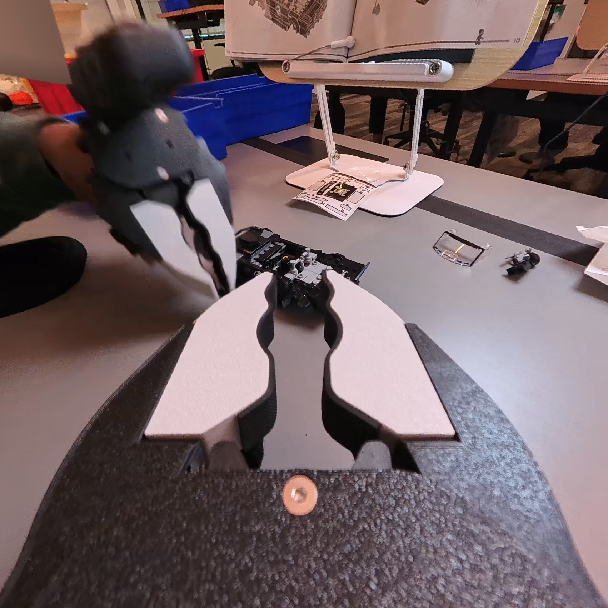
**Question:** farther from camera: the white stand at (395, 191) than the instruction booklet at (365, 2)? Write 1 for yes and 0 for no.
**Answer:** 1

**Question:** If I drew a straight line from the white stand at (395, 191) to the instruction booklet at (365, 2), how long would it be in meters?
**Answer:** 0.218

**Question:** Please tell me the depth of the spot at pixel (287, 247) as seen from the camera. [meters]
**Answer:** 0.312

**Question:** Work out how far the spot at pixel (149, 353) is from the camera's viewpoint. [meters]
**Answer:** 0.245

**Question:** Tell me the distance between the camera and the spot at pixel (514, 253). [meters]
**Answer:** 0.321

